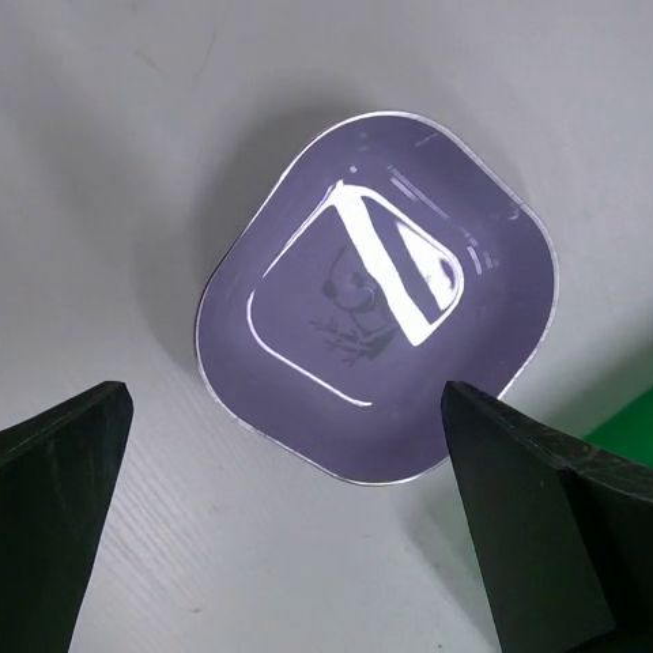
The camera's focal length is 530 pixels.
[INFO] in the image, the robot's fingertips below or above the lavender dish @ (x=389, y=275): below
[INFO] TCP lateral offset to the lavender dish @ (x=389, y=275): right 5 cm
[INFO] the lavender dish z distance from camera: 25 cm
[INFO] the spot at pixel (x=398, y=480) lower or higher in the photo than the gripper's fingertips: lower
